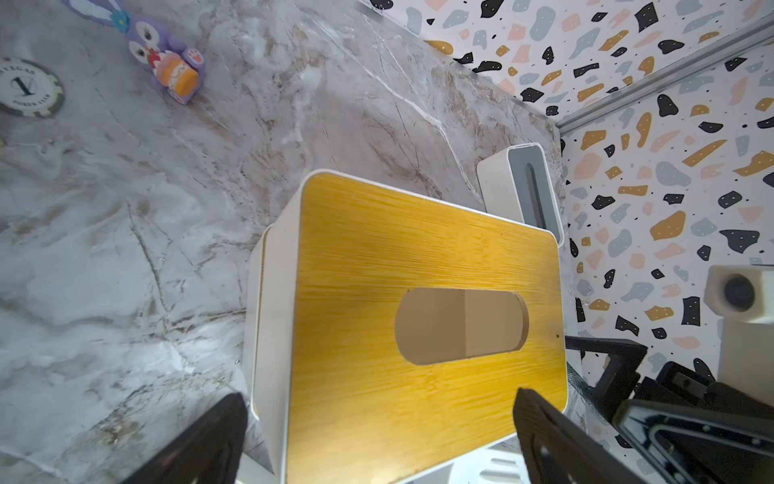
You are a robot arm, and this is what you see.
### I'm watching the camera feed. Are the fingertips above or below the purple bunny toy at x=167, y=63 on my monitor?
Below.

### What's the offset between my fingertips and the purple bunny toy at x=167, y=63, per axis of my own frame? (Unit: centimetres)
17.4 cm left, 11.7 cm up, 19.9 cm forward.

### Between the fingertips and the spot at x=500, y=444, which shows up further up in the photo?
The fingertips.

